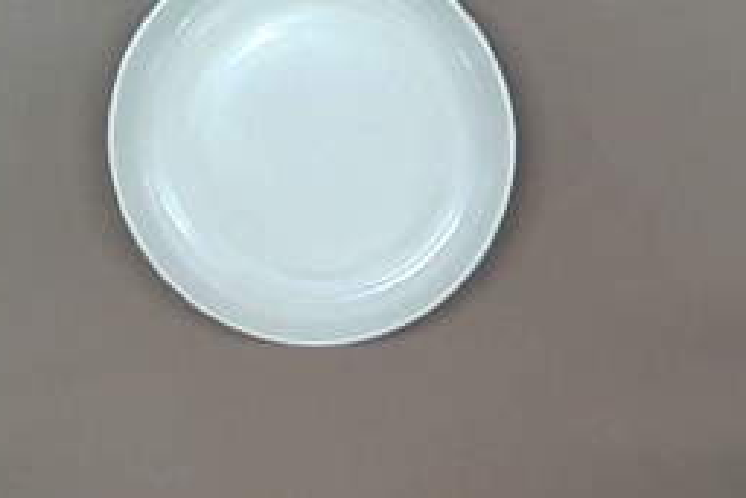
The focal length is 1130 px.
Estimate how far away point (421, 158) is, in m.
0.575
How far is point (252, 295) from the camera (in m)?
0.583
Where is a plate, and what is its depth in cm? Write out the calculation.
Location: (316, 144)
Edge pixels: (109, 142), (514, 142)
Span in pixels = 514 - 109 = 405 px
Real span ≈ 19.8 cm
Depth = focal length × real span / span in pixels = 1130 × 19.8 / 405 = 55.2 cm
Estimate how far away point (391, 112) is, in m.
0.569
